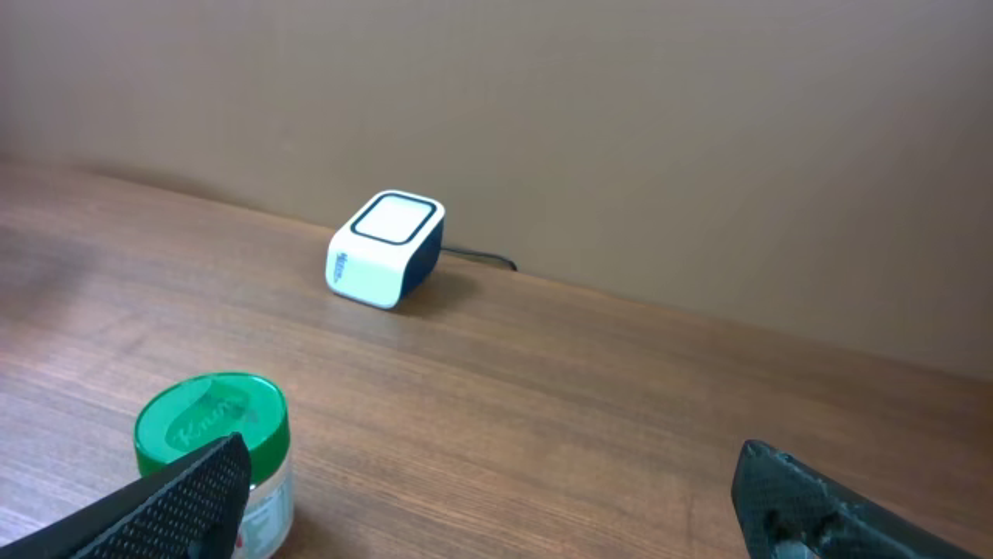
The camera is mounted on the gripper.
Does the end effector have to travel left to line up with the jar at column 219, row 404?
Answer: yes
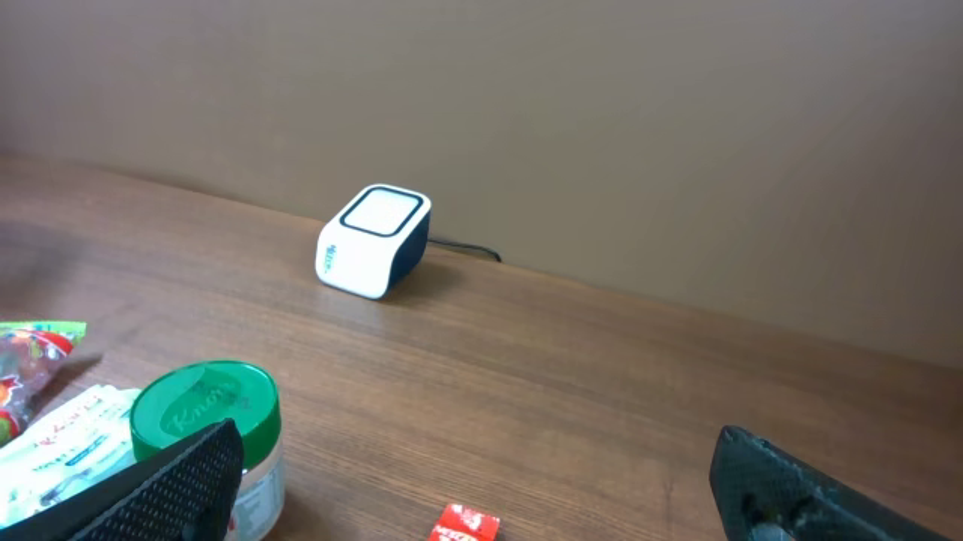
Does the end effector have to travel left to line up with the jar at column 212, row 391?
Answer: yes
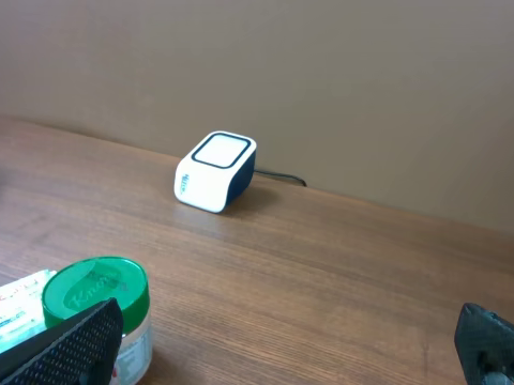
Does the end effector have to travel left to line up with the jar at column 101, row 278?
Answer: yes
